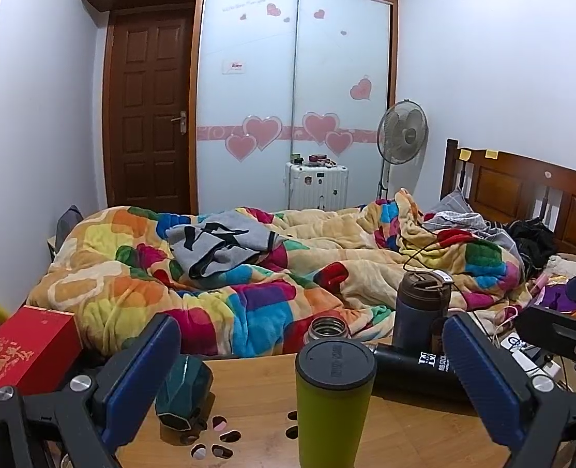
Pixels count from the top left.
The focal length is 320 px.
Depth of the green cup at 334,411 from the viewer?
22.0 centimetres.
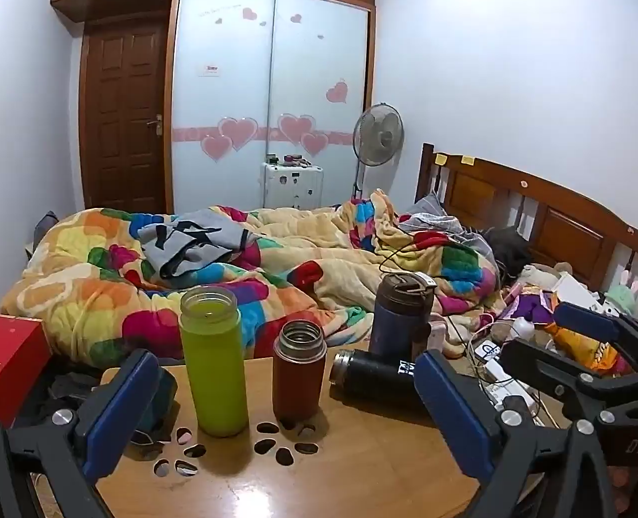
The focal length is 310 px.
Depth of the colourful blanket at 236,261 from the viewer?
87.7 centimetres.
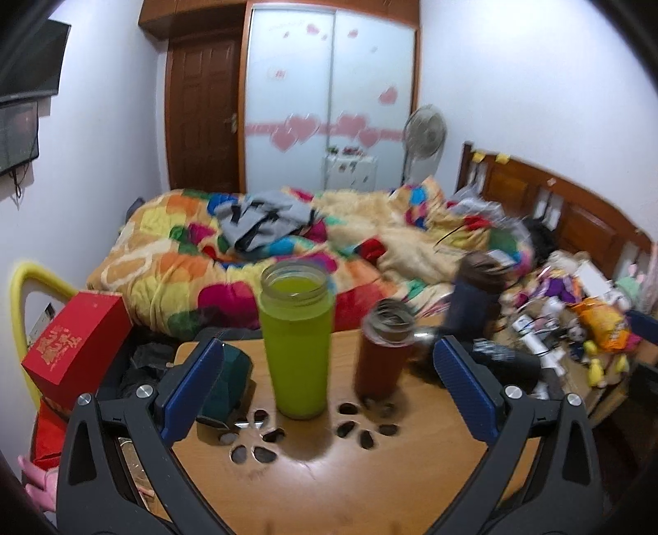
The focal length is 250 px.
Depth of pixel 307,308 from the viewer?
18.4 centimetres.
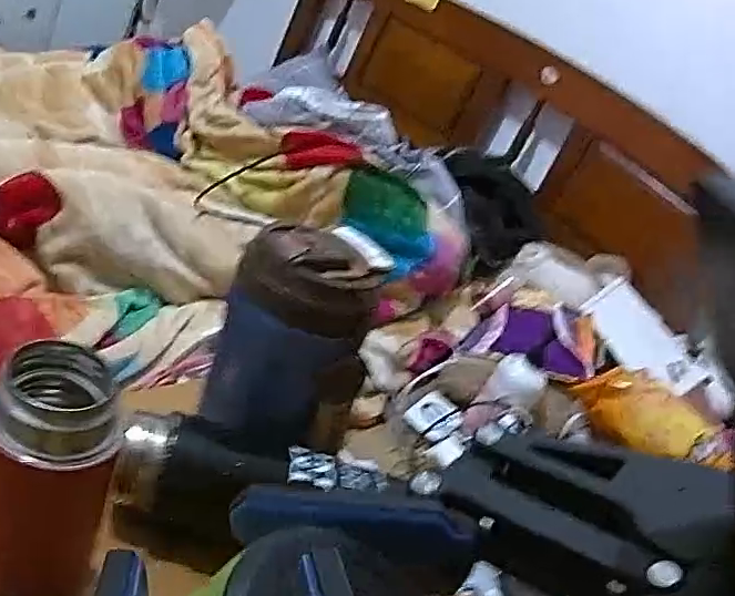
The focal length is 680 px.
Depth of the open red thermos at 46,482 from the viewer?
22.6 centimetres.
